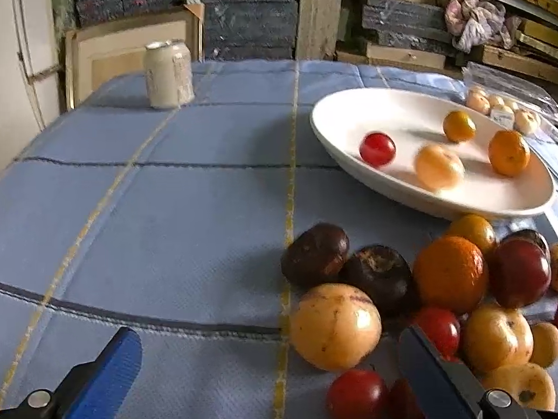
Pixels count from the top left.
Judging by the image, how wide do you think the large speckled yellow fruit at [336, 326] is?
~1.7 inches
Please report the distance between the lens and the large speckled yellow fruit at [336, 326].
~5.5 inches
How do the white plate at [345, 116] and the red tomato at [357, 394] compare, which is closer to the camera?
the red tomato
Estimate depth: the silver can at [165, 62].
~14.5 inches
